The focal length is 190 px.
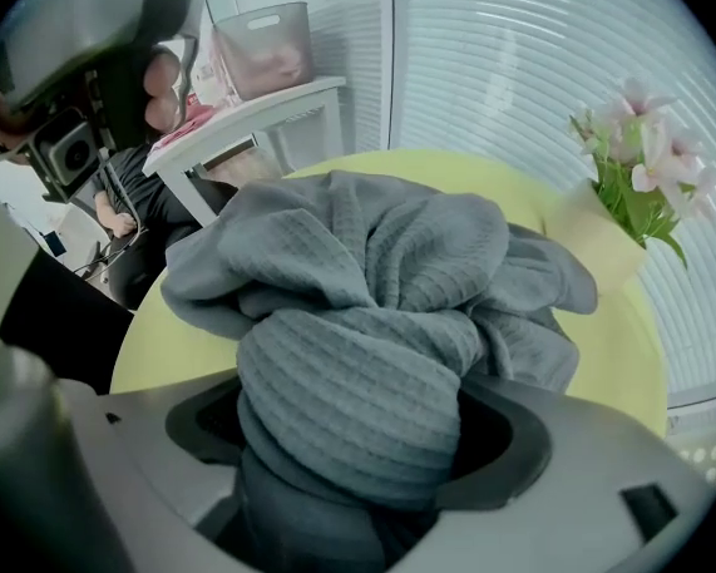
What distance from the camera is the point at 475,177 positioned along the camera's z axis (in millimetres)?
196

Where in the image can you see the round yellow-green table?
(610, 329)

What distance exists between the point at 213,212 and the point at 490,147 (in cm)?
71.9

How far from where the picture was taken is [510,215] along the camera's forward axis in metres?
0.177

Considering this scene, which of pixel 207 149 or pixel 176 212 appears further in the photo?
pixel 176 212

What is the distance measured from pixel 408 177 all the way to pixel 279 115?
443 mm

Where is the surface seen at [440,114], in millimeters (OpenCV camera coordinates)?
(190, -378, 309)

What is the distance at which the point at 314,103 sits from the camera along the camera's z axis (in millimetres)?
382

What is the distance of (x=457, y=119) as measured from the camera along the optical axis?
29.3 cm

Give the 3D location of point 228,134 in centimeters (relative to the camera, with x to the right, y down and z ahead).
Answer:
(-31.1, -36.4, 31.8)

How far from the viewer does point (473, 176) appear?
197 mm

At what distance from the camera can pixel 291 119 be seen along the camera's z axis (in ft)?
1.506

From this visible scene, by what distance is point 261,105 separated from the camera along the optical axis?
310 millimetres

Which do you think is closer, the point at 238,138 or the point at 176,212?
the point at 238,138

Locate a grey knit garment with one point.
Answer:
(358, 281)

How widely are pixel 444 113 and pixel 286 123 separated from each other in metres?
0.512

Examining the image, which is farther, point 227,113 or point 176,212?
point 176,212

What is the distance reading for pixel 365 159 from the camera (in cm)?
20.9

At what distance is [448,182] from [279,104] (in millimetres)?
474
